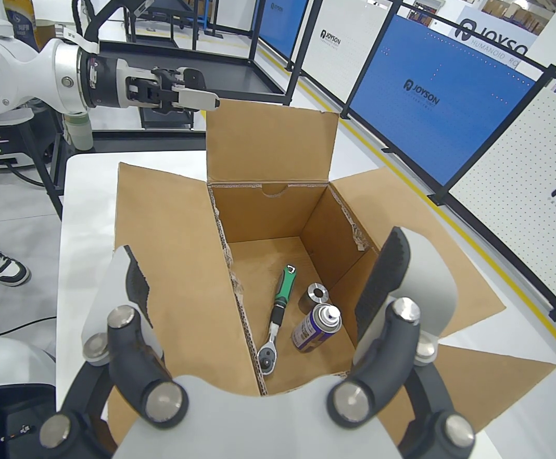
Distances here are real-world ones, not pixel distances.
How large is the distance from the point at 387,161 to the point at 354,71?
1.126 meters

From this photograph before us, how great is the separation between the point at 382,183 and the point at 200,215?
0.329m

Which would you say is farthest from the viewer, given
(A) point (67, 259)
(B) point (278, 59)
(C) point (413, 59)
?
(B) point (278, 59)

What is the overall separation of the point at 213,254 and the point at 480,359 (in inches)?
11.03

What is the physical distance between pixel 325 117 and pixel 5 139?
1337mm

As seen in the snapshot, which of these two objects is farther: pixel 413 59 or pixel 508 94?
pixel 413 59

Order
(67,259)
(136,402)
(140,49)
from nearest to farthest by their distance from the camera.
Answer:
(136,402), (67,259), (140,49)

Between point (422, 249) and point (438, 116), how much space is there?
2695mm

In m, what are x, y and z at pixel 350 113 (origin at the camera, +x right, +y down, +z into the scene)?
(0.830, -1.342, 2.952)

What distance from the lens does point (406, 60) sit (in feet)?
7.447

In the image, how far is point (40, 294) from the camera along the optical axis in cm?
80.0

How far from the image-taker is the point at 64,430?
5.8cm

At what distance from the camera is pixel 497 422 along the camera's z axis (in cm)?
111.6

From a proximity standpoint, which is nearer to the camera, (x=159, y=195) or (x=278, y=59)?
(x=159, y=195)

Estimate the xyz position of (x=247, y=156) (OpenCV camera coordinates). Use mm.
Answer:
(-54, -110, 393)

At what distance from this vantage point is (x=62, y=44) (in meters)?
0.249

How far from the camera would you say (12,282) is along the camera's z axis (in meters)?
0.753

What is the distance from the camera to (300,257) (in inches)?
20.93

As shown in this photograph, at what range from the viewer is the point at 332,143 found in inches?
17.74

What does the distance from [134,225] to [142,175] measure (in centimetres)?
8.7

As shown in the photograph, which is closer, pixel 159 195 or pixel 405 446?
pixel 405 446

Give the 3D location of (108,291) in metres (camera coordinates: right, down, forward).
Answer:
(-0.061, 0.023, 0.088)

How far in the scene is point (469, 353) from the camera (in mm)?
240
